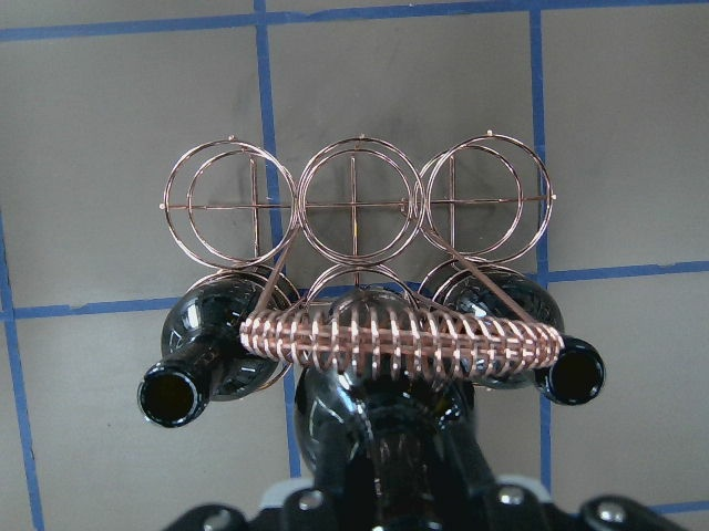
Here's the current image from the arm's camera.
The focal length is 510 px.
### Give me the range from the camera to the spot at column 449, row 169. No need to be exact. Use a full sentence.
From the lens, the spot at column 449, row 169 is about 18 inches away.

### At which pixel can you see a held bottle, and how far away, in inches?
column 388, row 443, 6 inches

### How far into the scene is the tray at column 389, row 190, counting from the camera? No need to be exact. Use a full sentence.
I can't spot any tray.

